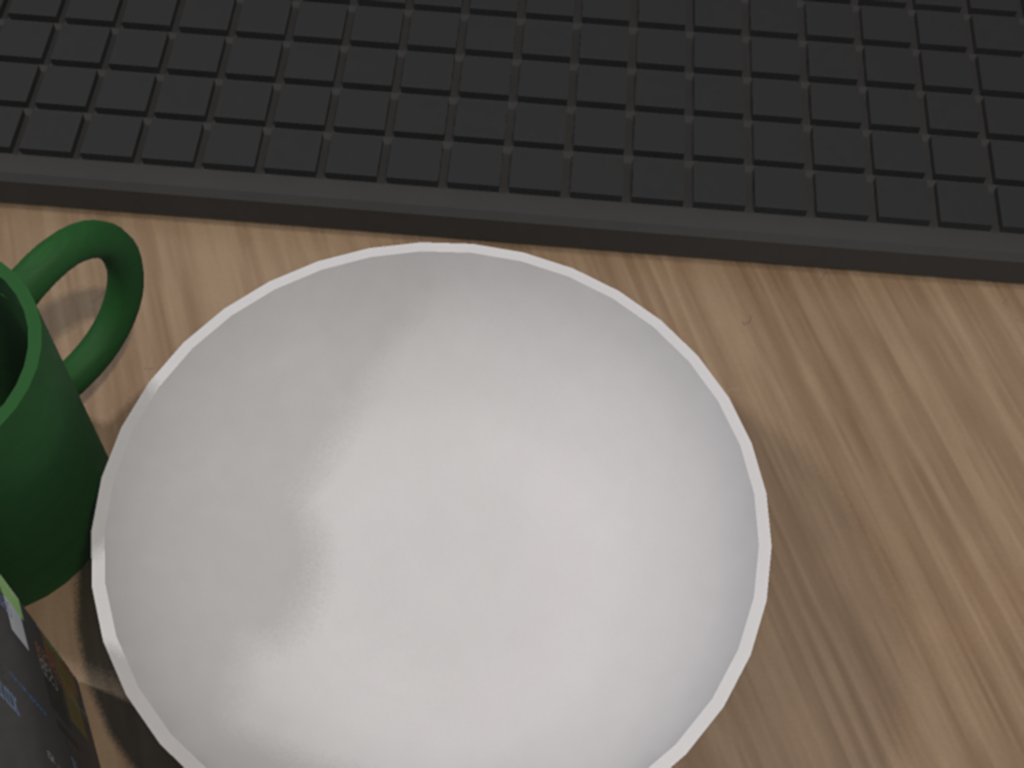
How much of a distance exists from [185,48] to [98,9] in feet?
0.12

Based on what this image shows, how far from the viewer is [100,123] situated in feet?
1.38

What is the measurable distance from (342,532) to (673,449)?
0.09 meters

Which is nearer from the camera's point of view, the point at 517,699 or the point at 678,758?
the point at 678,758

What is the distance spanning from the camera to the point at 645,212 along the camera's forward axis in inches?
16.28

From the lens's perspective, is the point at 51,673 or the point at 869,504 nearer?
the point at 51,673

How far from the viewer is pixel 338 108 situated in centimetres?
42.8

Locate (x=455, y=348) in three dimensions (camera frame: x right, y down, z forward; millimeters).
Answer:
(-16, -10, 379)

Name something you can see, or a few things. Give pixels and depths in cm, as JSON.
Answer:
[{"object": "mug", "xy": [50, 408], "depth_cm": 31.6}]

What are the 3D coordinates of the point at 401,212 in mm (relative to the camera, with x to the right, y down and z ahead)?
(-34, -53, 413)

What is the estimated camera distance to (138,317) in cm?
40.4

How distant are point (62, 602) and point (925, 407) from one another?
0.25m

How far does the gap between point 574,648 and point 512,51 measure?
0.664 feet

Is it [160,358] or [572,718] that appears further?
[160,358]

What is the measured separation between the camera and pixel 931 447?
0.39 metres

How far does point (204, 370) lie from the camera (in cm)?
35.1

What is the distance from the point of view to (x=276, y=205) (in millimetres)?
414

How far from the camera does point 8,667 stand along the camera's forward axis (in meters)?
0.26
